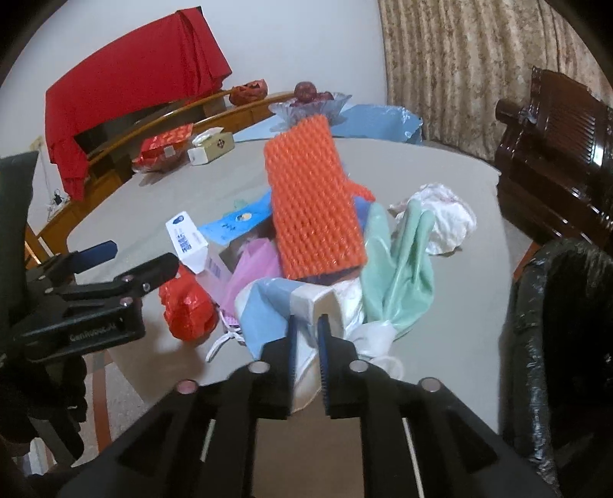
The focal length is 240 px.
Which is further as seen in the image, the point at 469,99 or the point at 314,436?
the point at 469,99

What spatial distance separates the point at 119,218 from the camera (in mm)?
462

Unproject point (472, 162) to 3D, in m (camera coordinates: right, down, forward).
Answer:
(0.335, -0.200, 0.359)

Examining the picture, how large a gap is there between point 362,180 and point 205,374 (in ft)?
1.073

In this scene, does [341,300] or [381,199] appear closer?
[341,300]

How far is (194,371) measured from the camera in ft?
0.547

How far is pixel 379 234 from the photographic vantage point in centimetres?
17.0

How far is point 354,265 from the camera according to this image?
15.6 centimetres

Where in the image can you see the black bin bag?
(555, 326)

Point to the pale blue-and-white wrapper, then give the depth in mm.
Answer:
[267,306], 145 mm

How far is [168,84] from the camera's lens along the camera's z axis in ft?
2.881

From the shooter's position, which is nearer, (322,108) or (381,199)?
(381,199)

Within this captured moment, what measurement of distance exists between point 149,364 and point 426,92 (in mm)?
2524

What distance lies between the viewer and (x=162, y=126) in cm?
101.0

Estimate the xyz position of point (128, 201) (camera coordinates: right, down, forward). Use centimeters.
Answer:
(-53.9, -18.2, 54.8)

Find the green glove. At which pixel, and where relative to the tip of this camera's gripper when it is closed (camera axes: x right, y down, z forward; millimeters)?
[398, 261], offset (65, -37, 31)

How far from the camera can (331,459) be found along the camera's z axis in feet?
0.356

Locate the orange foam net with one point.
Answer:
[314, 199]

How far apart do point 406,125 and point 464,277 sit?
0.864 metres

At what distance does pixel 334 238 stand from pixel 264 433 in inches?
5.70

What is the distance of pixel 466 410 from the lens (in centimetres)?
4.9
